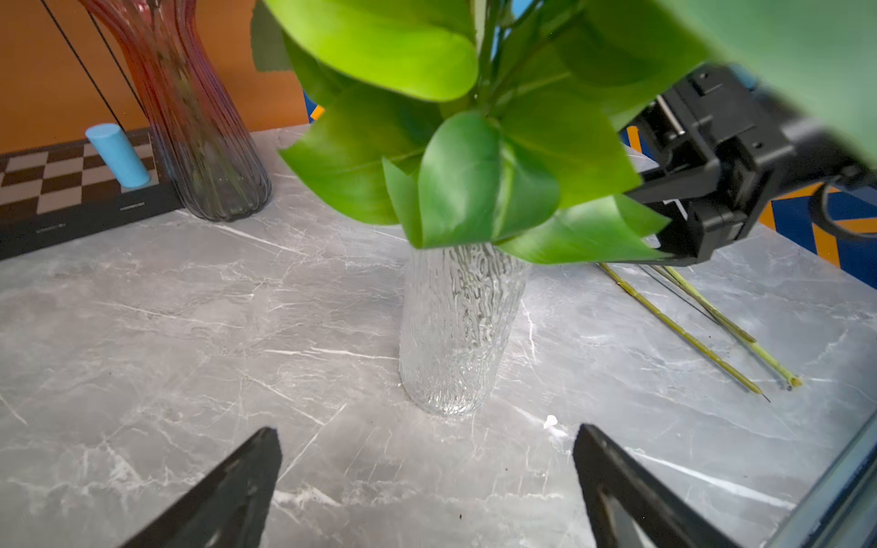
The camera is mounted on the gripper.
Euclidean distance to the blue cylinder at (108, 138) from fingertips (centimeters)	44
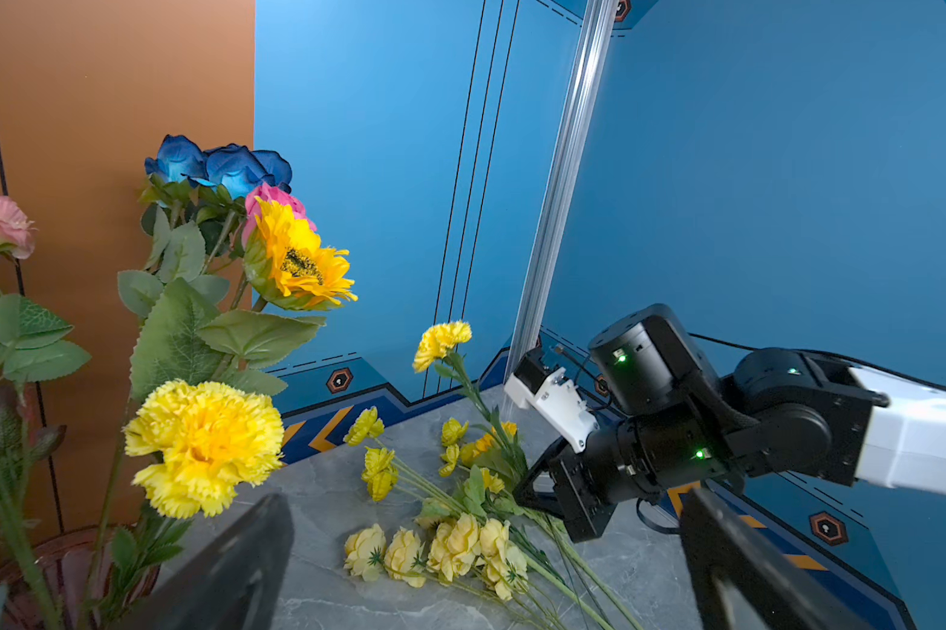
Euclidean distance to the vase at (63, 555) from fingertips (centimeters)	37
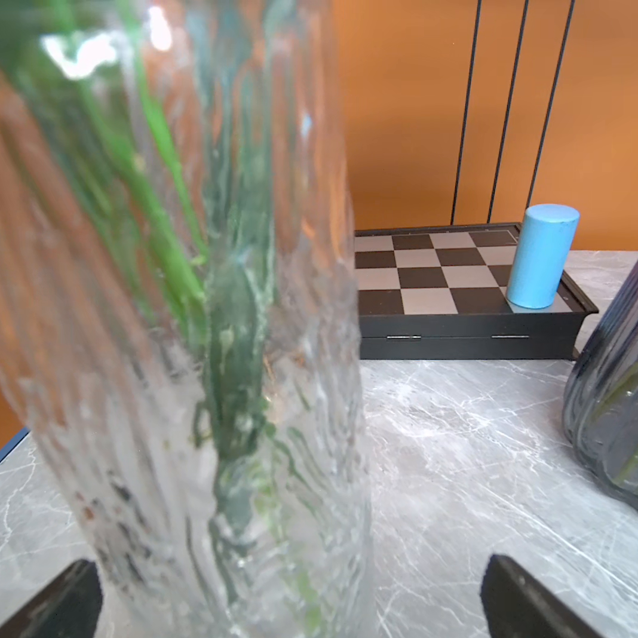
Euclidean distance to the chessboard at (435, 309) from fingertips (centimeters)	23
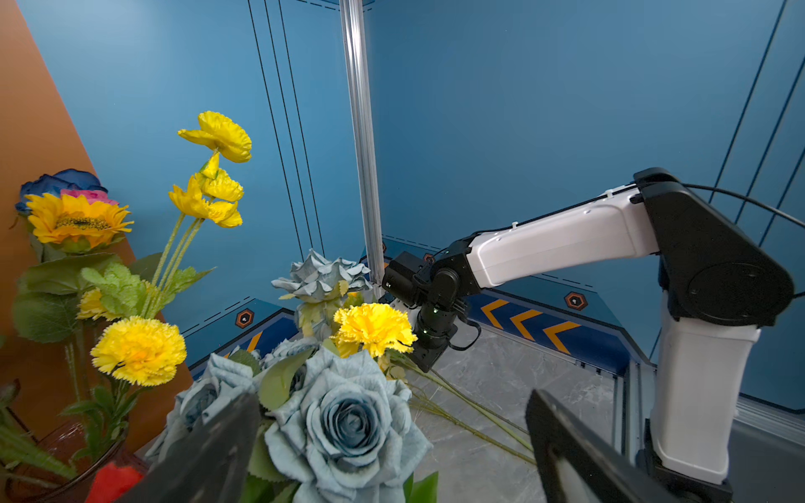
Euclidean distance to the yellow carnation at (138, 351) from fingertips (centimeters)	29
